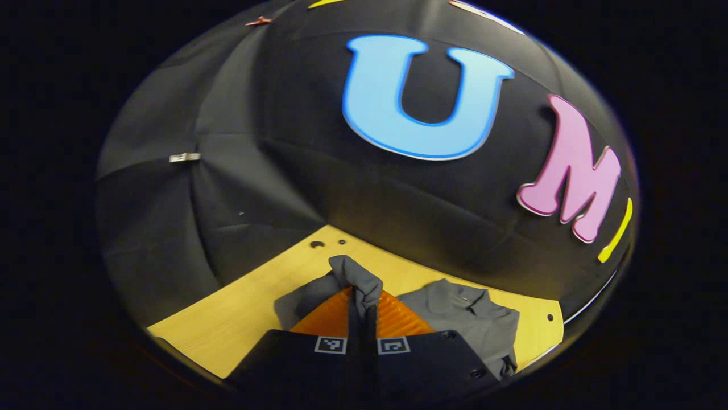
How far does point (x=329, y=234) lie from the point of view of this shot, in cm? 58.3 centimeters
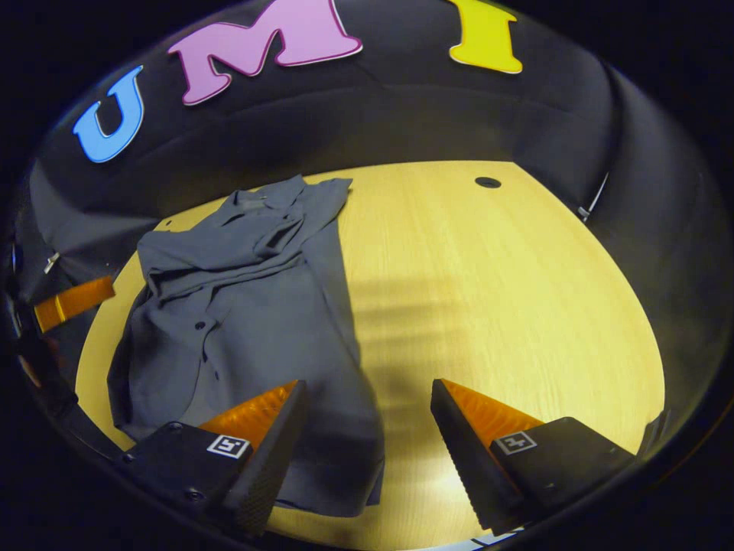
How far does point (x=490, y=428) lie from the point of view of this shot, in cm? 7.5 centimeters
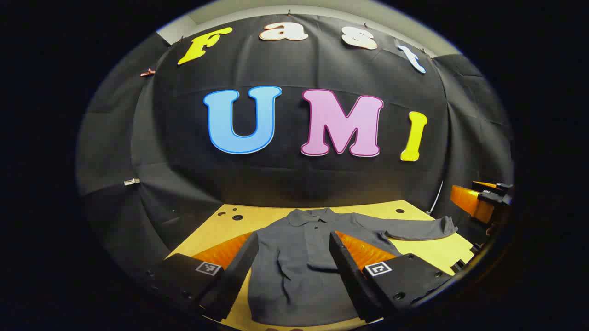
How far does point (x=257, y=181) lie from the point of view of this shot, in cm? 67.1 centimeters
